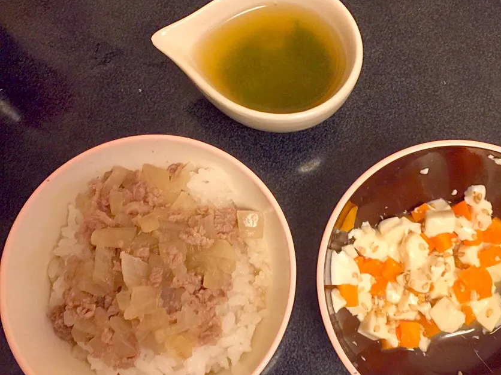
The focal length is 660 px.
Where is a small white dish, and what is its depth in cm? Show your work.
Position in the image: (249, 0)
Endpoints: (152, 37), (362, 55)
Span in the image = sqrt((362 - 152)^2 + (55 - 37)^2) = 211 px
Physical span ≈ 10.2 cm
Depth = focal length * physical span / span in the image = 660 * 10.2 / 211 = 31.9 cm
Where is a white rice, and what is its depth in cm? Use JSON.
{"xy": [229, 312], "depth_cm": 31.5}
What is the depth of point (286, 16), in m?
0.338
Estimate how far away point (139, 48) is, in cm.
37.8
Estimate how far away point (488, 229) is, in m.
0.329
